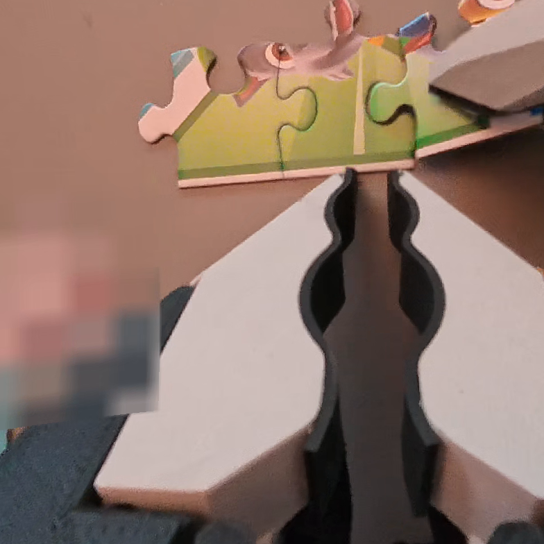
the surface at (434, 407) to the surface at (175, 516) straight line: 0.033 m.
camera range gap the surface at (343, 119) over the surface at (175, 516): 0.085 m.
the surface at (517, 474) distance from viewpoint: 0.062 m.
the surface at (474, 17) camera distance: 0.143 m.
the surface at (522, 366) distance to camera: 0.075 m.
